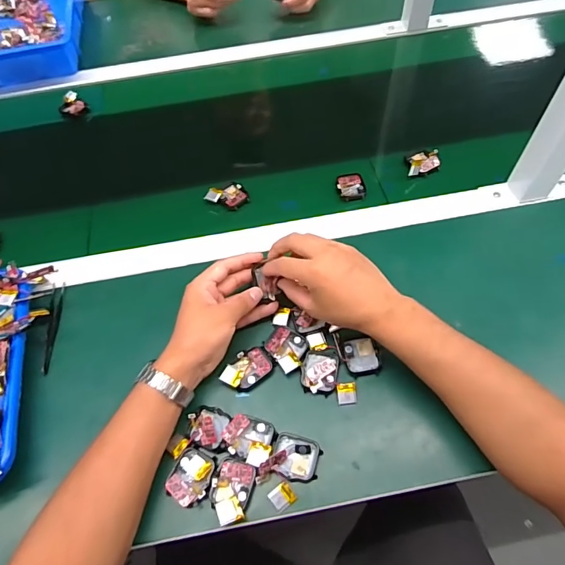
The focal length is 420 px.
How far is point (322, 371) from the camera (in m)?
0.445
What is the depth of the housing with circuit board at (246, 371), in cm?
45.5
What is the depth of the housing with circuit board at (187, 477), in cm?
40.2
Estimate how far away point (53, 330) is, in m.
0.496
